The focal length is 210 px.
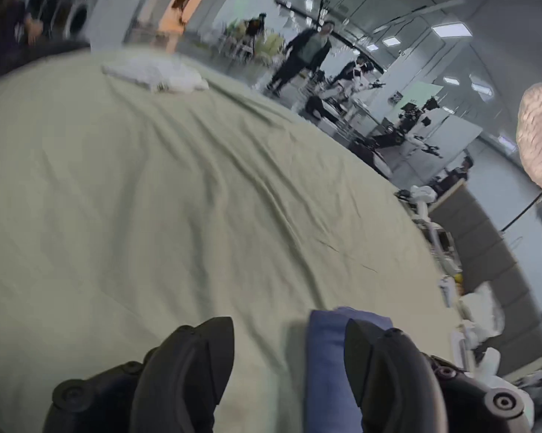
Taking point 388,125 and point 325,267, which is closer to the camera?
point 325,267

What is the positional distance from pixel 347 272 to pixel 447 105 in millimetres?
7928

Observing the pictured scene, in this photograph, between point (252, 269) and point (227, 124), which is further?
point (227, 124)

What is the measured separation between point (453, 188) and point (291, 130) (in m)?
1.185

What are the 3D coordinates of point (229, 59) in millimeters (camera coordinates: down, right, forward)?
(-3535, -1016, 3845)

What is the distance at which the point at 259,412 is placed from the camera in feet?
0.400

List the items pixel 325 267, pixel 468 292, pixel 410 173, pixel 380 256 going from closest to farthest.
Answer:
1. pixel 325 267
2. pixel 380 256
3. pixel 468 292
4. pixel 410 173

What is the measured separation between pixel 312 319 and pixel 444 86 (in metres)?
7.927

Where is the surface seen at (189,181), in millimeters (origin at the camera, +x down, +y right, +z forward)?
(-46, -107, 261)

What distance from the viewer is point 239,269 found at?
0.704ft

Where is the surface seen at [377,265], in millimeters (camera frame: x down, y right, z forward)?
(97, 216, 382)

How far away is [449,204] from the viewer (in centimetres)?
101.0

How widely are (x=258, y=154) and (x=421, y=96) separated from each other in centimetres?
417.1

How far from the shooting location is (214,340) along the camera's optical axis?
0.087 m

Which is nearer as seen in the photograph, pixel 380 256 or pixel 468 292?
pixel 380 256

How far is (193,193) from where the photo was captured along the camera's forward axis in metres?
0.251

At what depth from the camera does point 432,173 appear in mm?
2307

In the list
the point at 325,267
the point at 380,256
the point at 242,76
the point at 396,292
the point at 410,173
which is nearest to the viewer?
the point at 325,267

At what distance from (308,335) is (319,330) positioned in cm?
1.5

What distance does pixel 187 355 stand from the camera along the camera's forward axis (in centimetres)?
6.5

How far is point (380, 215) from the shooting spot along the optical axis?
58.5cm

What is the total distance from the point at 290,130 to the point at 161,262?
0.578 m

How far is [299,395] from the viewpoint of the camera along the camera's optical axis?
14.6 cm
